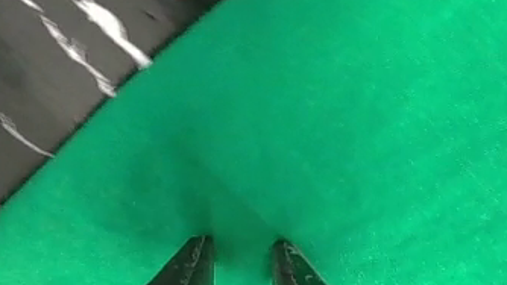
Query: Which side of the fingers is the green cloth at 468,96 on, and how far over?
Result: Right: 46 millimetres.
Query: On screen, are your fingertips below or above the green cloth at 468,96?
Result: Below.
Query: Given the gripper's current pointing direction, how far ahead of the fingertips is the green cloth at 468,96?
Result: Roughly 8 millimetres.
